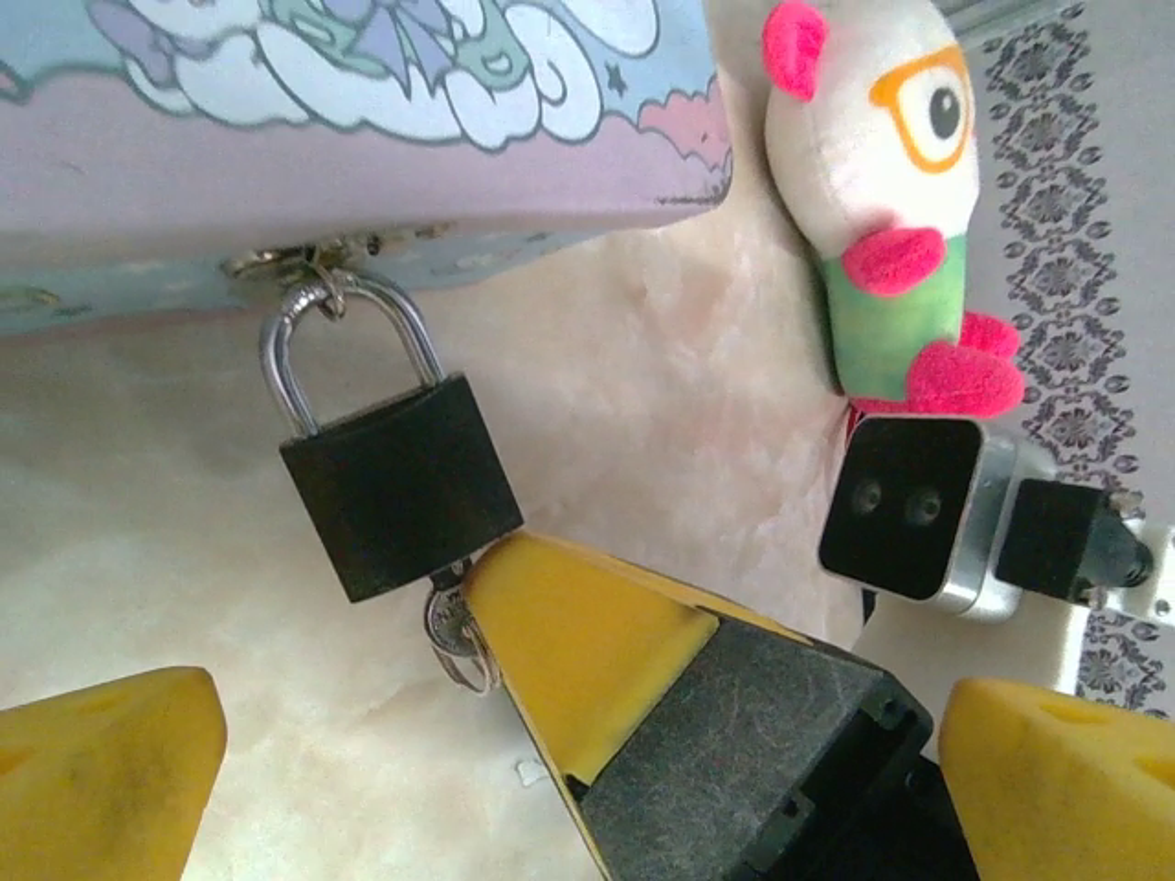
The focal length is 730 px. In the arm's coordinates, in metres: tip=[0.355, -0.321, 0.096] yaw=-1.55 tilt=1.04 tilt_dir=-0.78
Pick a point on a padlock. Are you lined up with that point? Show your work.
Padlock: pixel (401, 485)
Spot straight below the gripper: (271, 664)
Gap right in the picture ≈ -0.008 m (measured in the arm's xy plane; from this camera angle, the point appears right of the landing spot)
Gap up in the picture ≈ 0.031 m
Picture right, in the arm's axes = (cos(yaw), sin(yaw)) = (cos(-1.55), sin(-1.55)) = (0.021, -1.000)
Picture up, in the arm's axes = (-sin(yaw), cos(yaw)) = (1.000, 0.021)
Move = gap right × picture right + gap up × picture up = -0.008 × (0.021, -1.000) + 0.031 × (1.000, 0.021) = (0.031, 0.009) m
Target = tip + move = (0.355, -0.321) + (0.031, 0.009) = (0.386, -0.312) m
Distance to move = √(0.031² + 0.009²) = 0.032 m
Lined up (within 0.02 m)? 0.032 ≥ 0.02, so no
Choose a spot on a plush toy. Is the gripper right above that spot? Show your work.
Plush toy: pixel (871, 109)
Spot straight below the gripper: (271, 664)
Gap right in the picture ≈ 0.189 m
Gap up in the picture ≈ 0.200 m
Picture right, in the arm's axes = (cos(yaw), sin(yaw)) = (cos(-1.55), sin(-1.55)) = (0.021, -1.000)
Picture up, in the arm's axes = (-sin(yaw), cos(yaw)) = (1.000, 0.021)
Move = gap right × picture right + gap up × picture up = 0.189 × (0.021, -1.000) + 0.200 × (1.000, 0.021) = (0.204, -0.185) m
Target = tip + move = (0.355, -0.321) + (0.204, -0.185) = (0.559, -0.506) m
Distance to move = √(0.204² + (-0.185)²) = 0.275 m
Lined up (within 0.02 m)? 0.275 ≥ 0.02, so no
